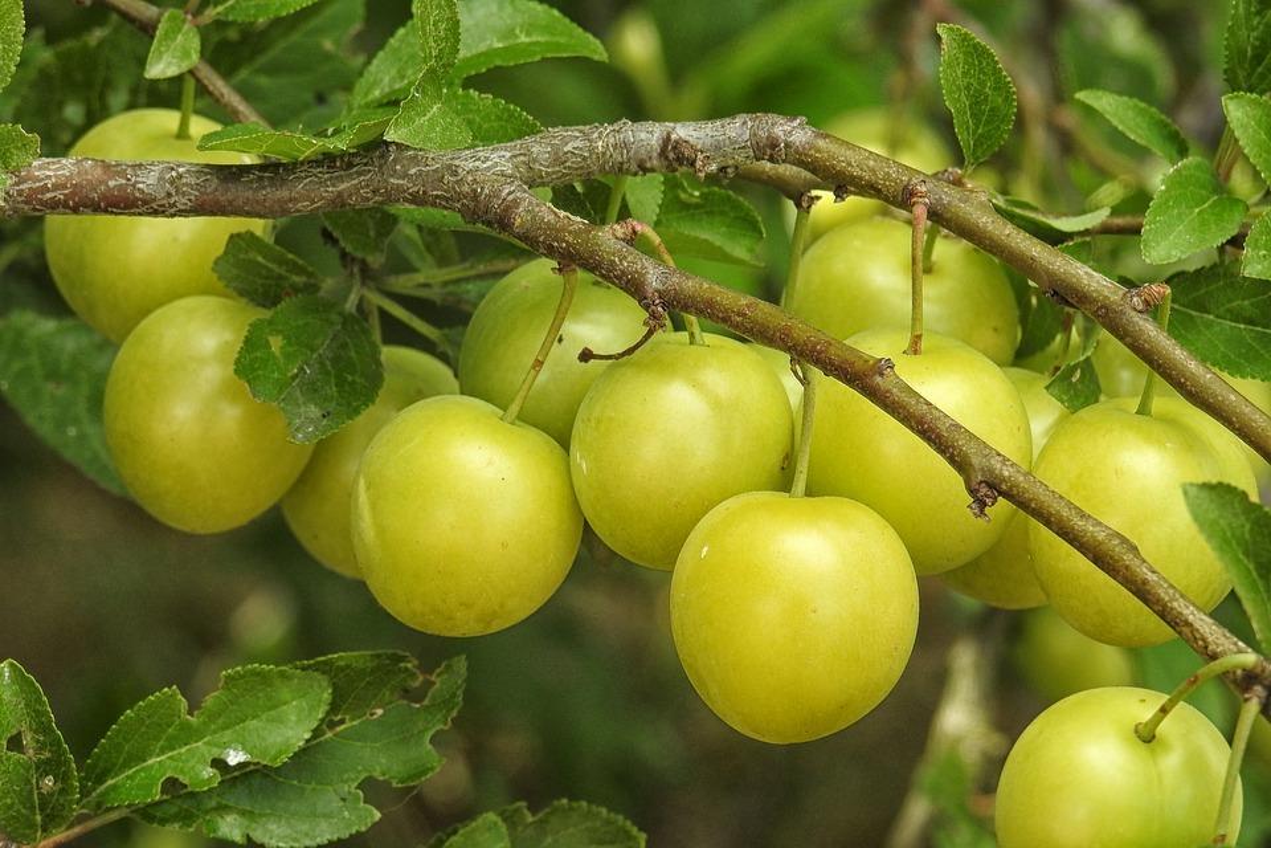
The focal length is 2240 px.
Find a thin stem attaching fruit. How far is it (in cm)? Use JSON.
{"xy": [547, 341], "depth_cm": 27.2}
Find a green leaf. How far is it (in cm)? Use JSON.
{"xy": [203, 737], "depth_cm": 27.6}
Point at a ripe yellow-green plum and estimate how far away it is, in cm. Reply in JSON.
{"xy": [793, 614], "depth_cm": 25.0}
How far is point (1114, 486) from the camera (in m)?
0.26
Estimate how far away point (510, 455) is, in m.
0.27
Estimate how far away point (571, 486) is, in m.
0.28
